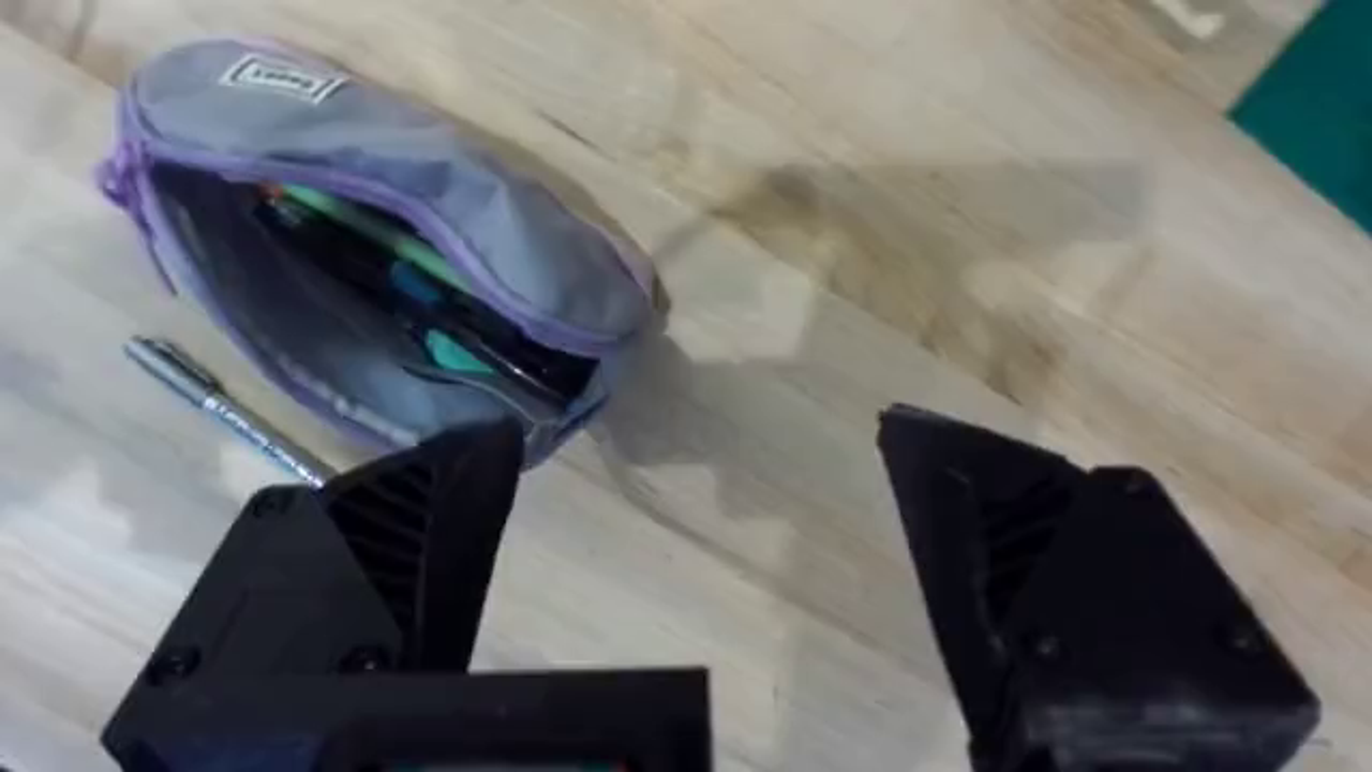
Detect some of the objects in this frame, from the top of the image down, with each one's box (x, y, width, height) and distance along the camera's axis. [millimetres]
dark green sheet: [1231, 0, 141, 232], 321 mm
purple gray pencil case: [99, 41, 555, 422], 316 mm
green pen: [281, 184, 186, 108], 314 mm
silver marker pen: [124, 337, 210, 150], 369 mm

